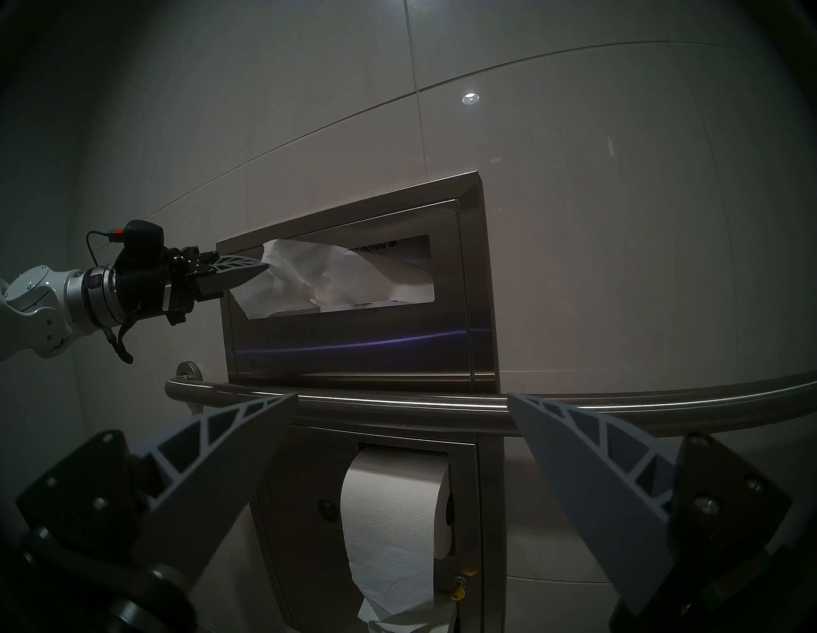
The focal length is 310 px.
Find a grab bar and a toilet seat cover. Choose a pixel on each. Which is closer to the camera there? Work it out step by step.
Grab bar: pixel (442, 404), depth ≈ 29.0 cm
Toilet seat cover: pixel (318, 279), depth ≈ 40.8 cm
Depths: 29.0 < 40.8
Closer to the camera: grab bar
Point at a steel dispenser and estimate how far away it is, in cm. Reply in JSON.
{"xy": [363, 345], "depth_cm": 39.5}
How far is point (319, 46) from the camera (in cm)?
40.6
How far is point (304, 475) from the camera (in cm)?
44.2
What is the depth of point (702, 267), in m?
0.245
